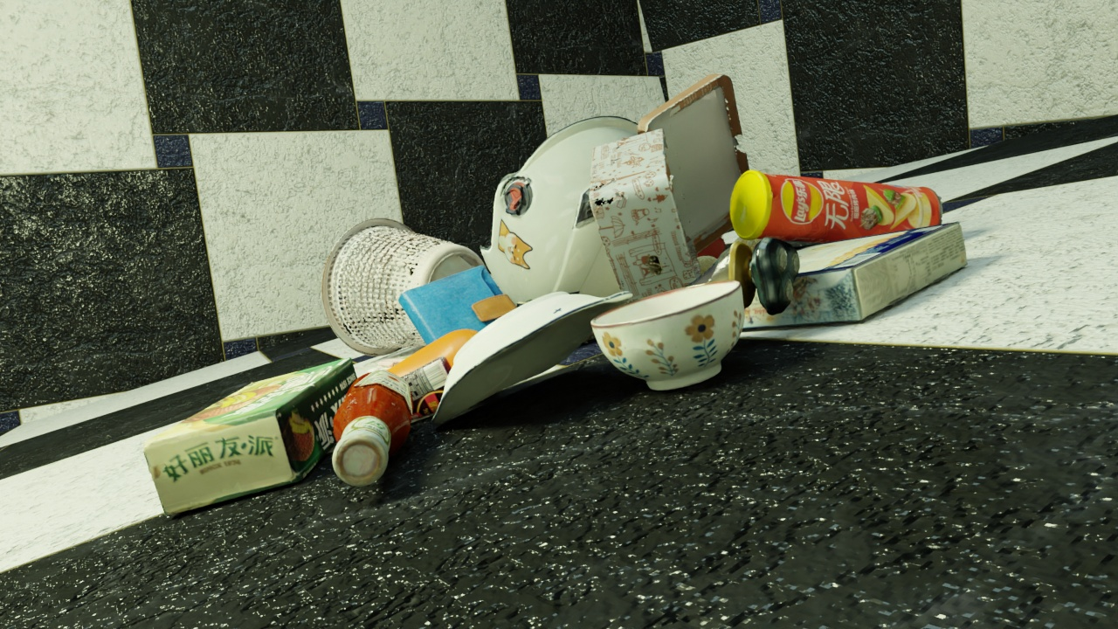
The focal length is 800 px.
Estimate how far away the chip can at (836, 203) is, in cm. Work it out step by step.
Opposite edges: (730, 204), (942, 216)
True span parallel to the image plane ≈ 22.4 cm
Apparent span = sqrt((942 - 730)^2 + (216 - 204)^2) = 212 px
Depth = focal length * true span / apparent span = 800 * 22.4 / 212 = 84.5 cm
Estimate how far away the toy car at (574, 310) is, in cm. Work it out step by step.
Opposite edges: (517, 303), (592, 306)
True span parallel to the image plane ≈ 8.3 cm
Apparent span = sqrt((592 - 517)^2 + (306 - 303)^2) = 75 px
Depth = focal length * true span / apparent span = 800 * 8.3 / 75 = 88.5 cm
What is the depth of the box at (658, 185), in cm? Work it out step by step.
Opposite edges: (672, 98), (672, 289)
True span parallel to the image plane ≈ 20.3 cm
Apparent span = 289 - 98 = 191 px
Depth = focal length * true span / apparent span = 800 * 20.3 / 191 = 85.0 cm
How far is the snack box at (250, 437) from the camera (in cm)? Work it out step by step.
Opposite edges: (144, 448), (346, 392)
True span parallel to the image plane ≈ 19.0 cm
Apparent span = sqrt((346 - 144)^2 + (448 - 392)^2) = 210 px
Depth = focal length * true span / apparent span = 800 * 19.0 / 210 = 72.4 cm
